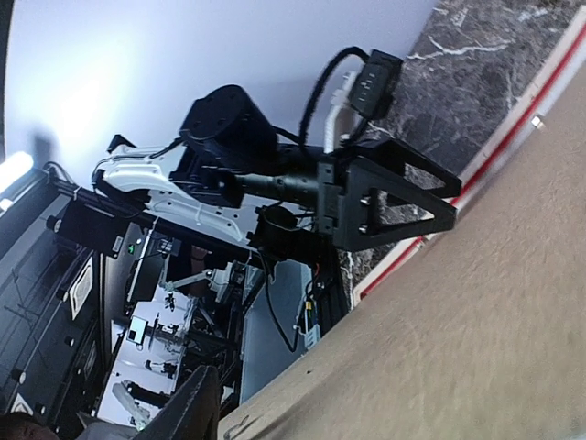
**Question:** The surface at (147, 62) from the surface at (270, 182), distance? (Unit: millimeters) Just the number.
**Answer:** 515

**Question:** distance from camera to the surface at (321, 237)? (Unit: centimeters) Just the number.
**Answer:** 59.4

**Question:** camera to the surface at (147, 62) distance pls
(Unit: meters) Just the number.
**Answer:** 0.584

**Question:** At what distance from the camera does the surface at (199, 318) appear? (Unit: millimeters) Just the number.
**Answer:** 3768

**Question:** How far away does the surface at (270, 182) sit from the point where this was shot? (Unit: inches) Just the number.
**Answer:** 11.4

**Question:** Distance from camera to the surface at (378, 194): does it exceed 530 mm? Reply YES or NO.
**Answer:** NO

